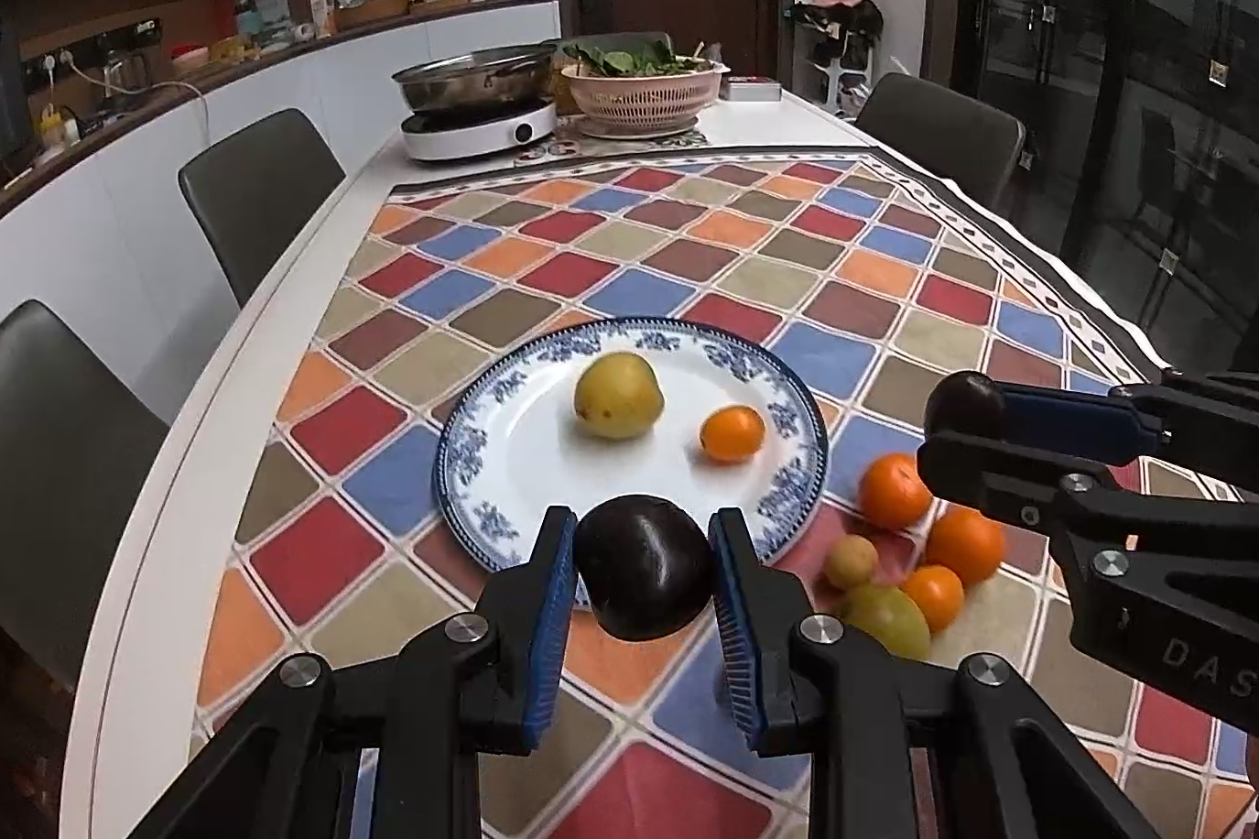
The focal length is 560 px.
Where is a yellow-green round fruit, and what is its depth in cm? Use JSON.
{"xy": [615, 397], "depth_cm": 30.1}
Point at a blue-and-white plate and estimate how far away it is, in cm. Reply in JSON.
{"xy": [514, 455], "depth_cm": 31.6}
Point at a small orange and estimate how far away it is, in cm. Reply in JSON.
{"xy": [967, 542], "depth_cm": 22.1}
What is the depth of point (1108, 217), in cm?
109.3
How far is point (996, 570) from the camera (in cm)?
22.2
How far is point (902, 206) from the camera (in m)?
0.602
